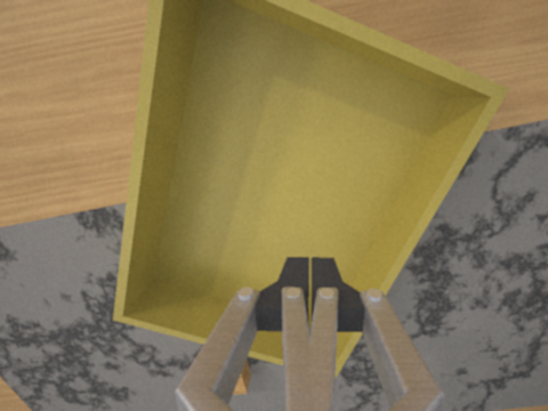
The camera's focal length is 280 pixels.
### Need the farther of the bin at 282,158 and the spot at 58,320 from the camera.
The spot at 58,320

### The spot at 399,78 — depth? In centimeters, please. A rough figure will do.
Approximately 19 cm

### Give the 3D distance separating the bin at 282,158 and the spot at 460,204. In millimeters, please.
Approximately 155 mm

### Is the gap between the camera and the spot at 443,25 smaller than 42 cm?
Yes

